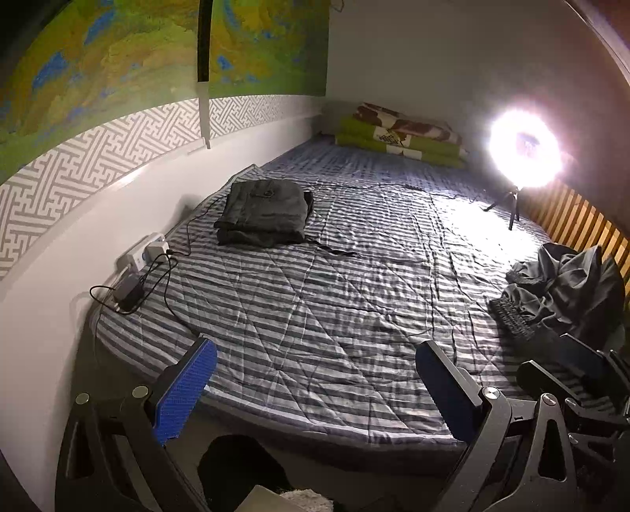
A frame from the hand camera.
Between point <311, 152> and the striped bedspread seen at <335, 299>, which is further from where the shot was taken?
point <311, 152>
